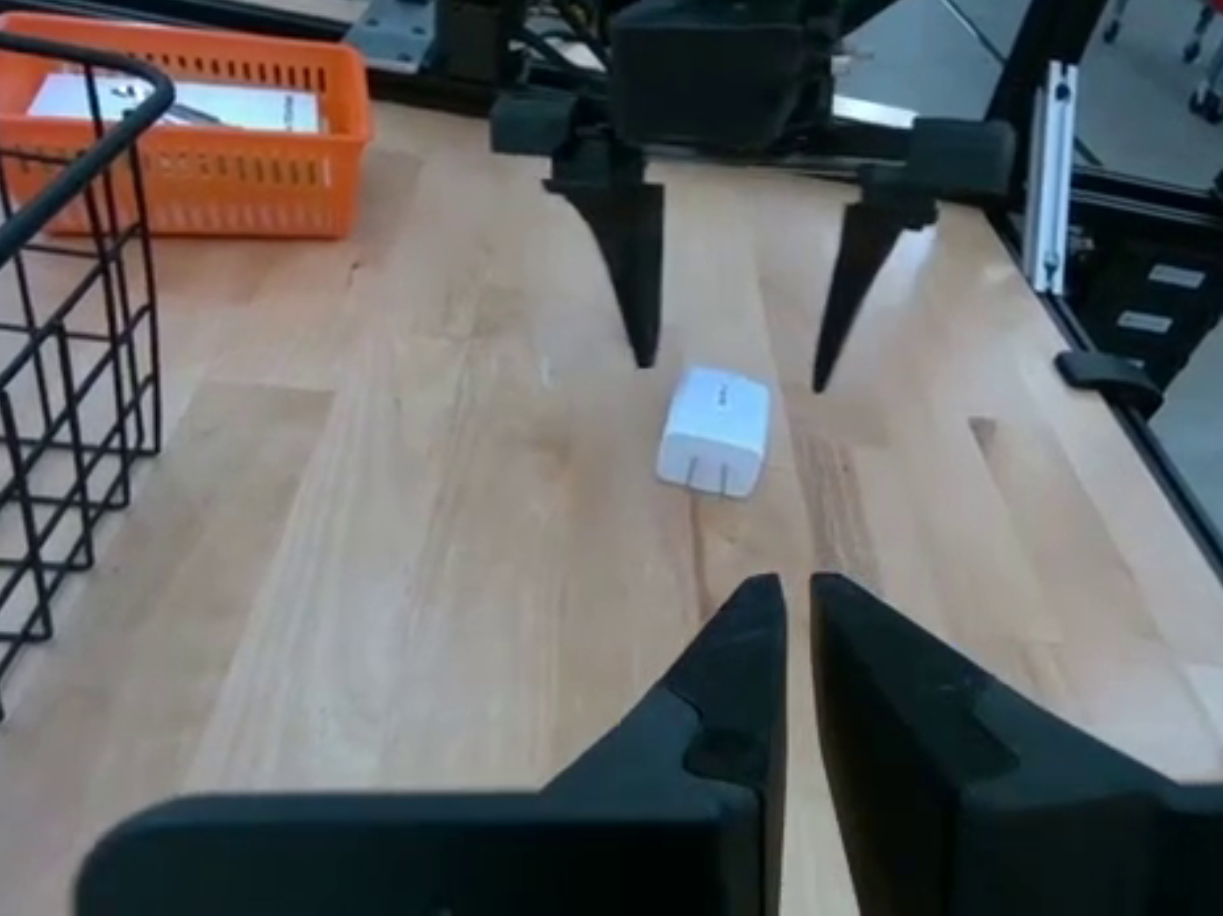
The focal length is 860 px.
[INFO] the white block at (714, 443) width, estimated: 4 cm
